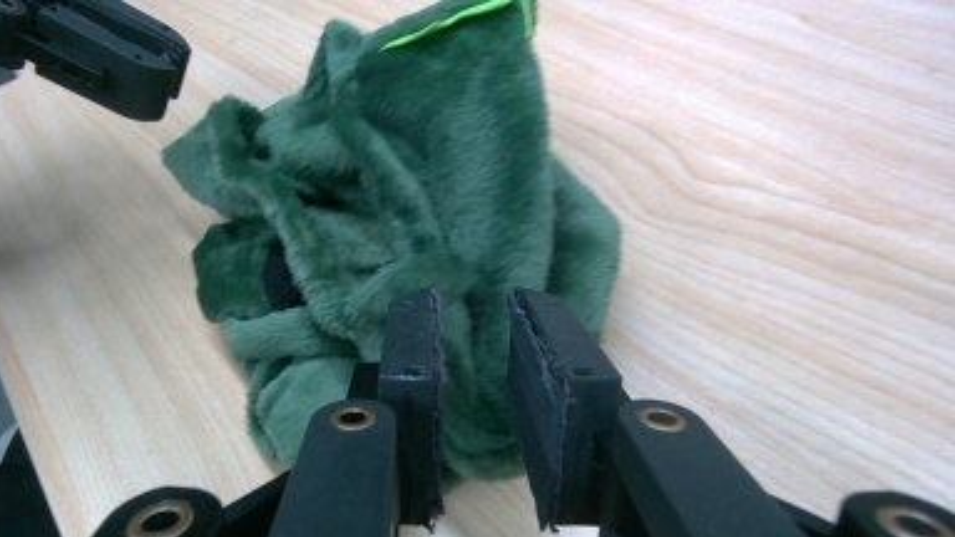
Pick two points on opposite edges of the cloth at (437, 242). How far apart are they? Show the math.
Physical span ≈ 12.3 cm
Endpoints: (219, 325), (585, 187)
Span in pixels = √((585 - 219)² + (325 - 187)²) = 391 px
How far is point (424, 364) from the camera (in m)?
0.08
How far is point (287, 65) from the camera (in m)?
0.31
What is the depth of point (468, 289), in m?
0.14
